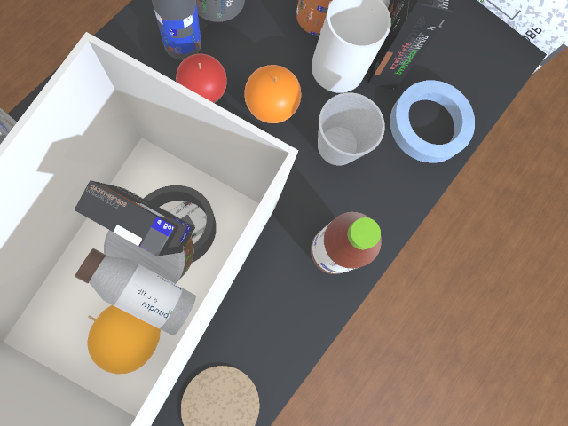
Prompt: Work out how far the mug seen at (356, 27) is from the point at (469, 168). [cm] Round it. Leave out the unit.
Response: 102

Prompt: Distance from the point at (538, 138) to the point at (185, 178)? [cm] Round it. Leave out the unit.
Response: 139

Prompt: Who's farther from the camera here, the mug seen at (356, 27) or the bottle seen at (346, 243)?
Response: mug

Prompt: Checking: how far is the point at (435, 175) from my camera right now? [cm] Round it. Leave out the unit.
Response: 62

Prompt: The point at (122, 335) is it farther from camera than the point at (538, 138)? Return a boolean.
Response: False

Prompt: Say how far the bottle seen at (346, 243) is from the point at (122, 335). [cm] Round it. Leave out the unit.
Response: 25

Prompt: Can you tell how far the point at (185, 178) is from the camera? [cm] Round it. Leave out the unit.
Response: 57

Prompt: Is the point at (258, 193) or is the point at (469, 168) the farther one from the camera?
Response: point at (469, 168)

